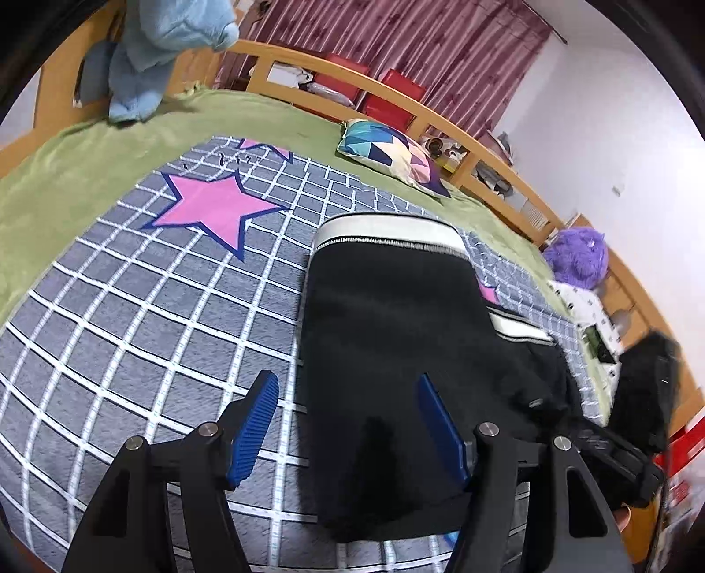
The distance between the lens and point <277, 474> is 14.4 cm.
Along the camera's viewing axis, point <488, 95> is 166.9 cm out.
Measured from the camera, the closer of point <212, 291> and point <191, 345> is point <191, 345>.
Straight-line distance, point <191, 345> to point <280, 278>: 11.4 cm.
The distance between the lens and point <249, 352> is 19.3 cm.
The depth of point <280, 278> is 26.0 cm.
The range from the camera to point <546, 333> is 38.6 cm.
